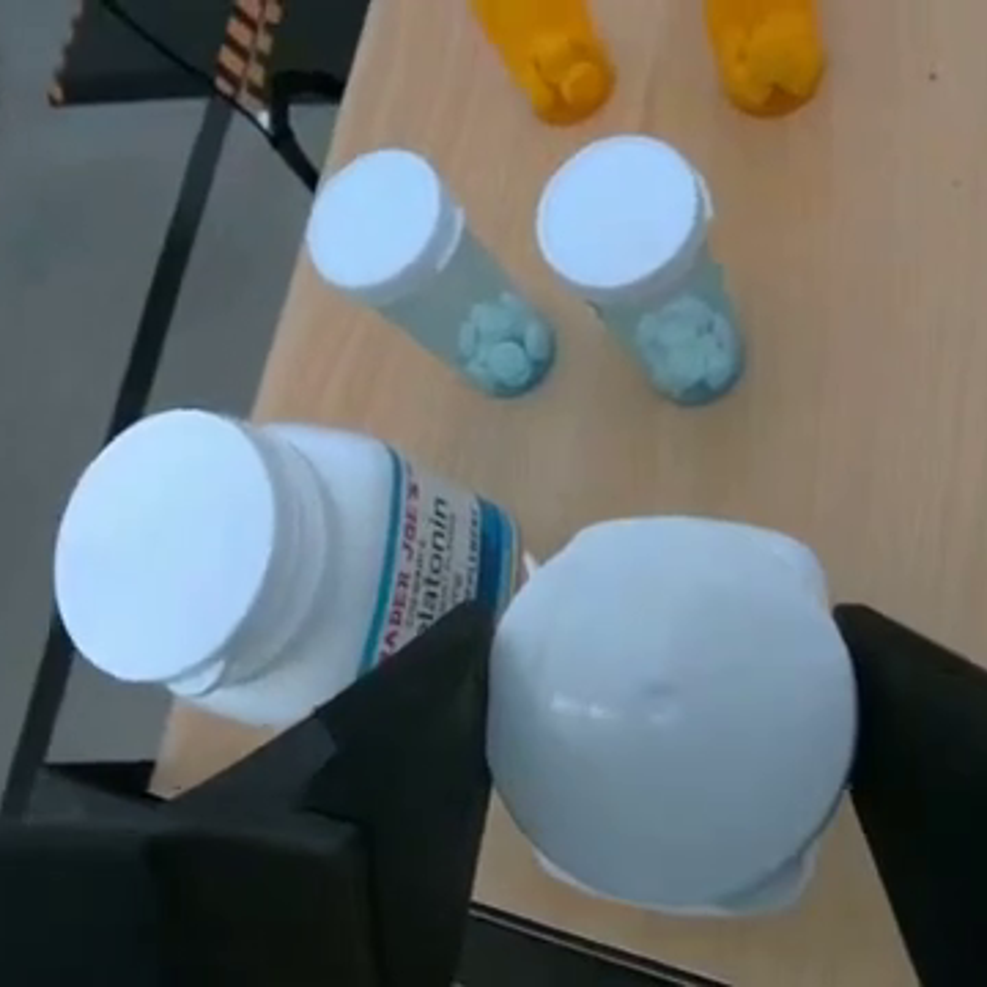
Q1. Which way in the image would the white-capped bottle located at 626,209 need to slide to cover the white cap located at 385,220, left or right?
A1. Left

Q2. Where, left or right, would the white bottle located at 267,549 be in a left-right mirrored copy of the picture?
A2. Right

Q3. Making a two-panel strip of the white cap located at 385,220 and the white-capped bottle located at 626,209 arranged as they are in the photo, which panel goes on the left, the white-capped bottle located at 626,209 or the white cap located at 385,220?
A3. The white cap

